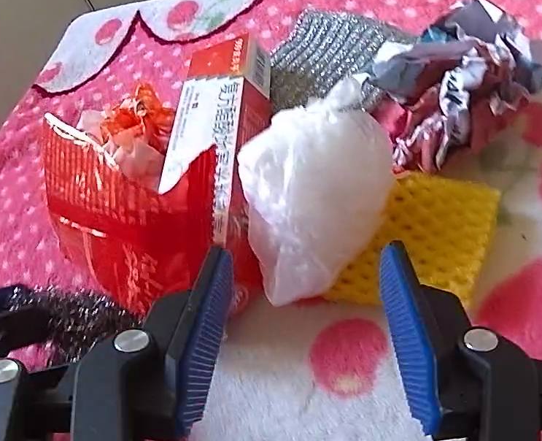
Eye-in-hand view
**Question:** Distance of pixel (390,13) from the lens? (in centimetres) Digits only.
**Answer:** 25

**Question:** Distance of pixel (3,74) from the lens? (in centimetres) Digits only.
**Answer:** 68

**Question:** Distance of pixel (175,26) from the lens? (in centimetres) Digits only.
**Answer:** 32

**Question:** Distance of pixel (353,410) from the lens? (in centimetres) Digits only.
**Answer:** 16

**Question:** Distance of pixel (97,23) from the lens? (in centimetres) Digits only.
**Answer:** 37

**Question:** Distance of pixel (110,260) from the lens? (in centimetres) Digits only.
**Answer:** 17

